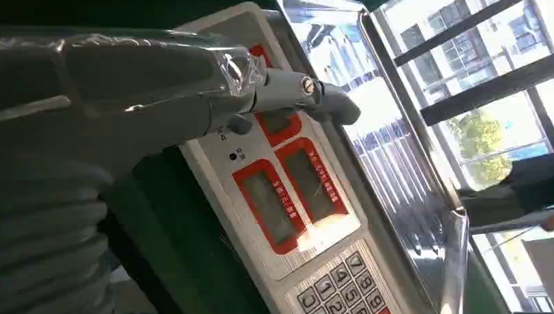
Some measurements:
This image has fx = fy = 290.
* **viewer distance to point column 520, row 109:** 229.1 cm
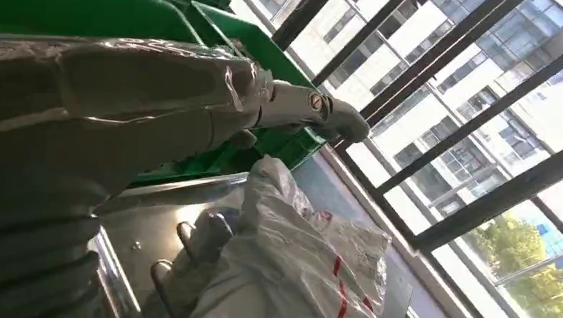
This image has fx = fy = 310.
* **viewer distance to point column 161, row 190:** 40.6 cm
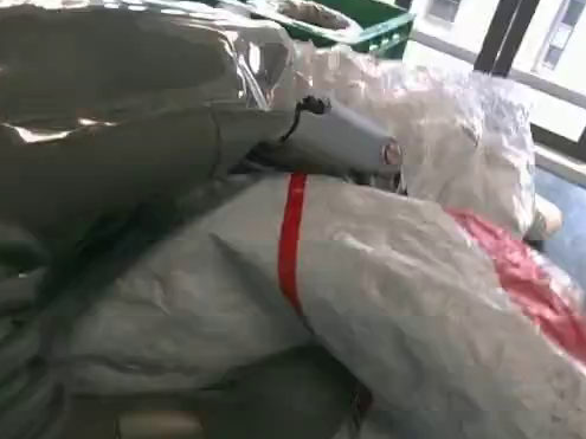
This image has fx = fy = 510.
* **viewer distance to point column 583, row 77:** 236.4 cm
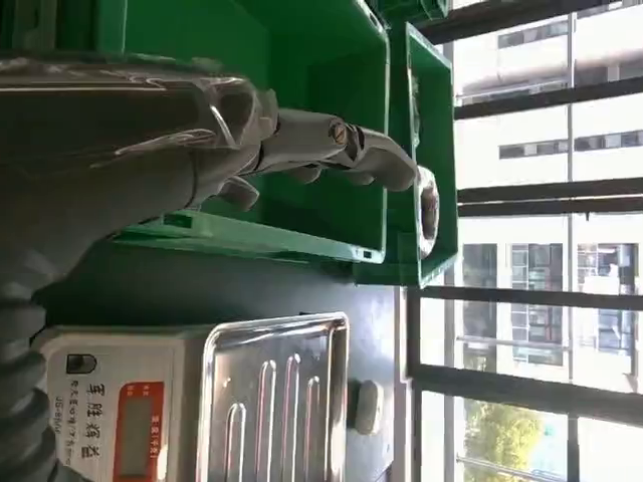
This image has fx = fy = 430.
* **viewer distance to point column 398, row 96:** 61.7 cm
